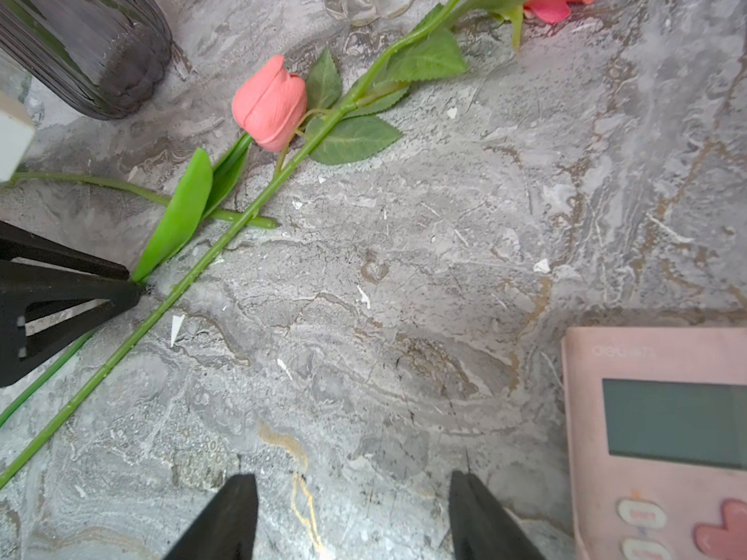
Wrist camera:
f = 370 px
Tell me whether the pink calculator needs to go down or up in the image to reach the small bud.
Up.

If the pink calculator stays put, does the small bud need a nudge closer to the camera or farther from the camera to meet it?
Closer.

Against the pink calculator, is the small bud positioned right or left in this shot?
Left.

